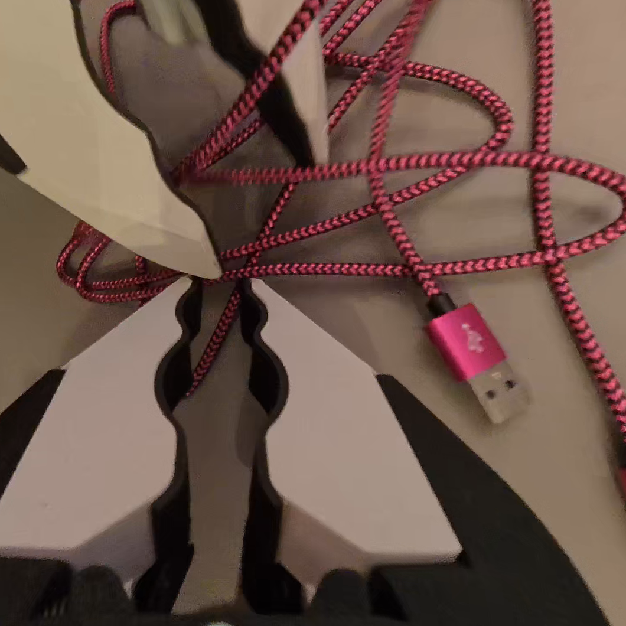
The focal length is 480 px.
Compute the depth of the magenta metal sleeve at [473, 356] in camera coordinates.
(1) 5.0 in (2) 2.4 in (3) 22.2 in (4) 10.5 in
1
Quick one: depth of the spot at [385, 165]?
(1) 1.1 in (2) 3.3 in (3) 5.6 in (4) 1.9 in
3
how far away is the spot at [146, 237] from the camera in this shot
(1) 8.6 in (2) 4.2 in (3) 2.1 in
2
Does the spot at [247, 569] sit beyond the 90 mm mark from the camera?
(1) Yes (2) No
1
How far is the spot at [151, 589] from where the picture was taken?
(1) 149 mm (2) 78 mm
1
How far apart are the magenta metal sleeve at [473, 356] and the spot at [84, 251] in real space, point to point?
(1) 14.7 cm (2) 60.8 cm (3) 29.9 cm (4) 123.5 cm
1
